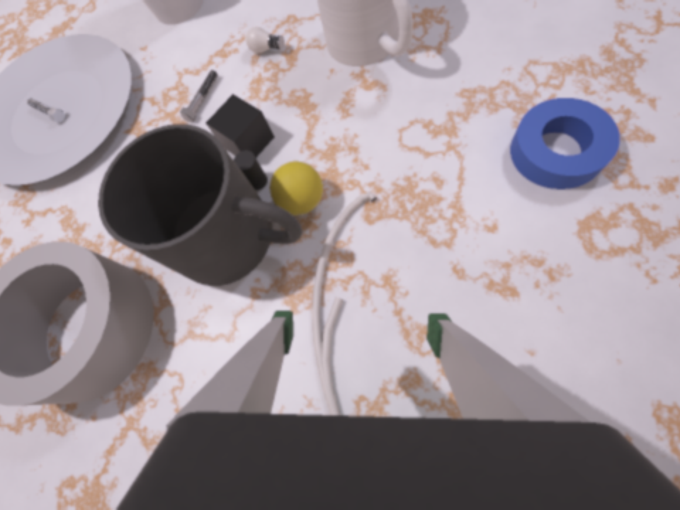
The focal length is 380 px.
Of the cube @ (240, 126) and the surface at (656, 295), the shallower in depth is the surface at (656, 295).
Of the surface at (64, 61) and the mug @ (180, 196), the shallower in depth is the mug @ (180, 196).
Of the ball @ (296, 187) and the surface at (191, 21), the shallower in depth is the ball @ (296, 187).
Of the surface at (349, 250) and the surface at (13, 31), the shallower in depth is the surface at (349, 250).
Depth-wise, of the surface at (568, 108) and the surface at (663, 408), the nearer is the surface at (663, 408).
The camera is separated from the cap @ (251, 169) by 28.2cm.
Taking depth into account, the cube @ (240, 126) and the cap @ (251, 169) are 3.8cm apart.
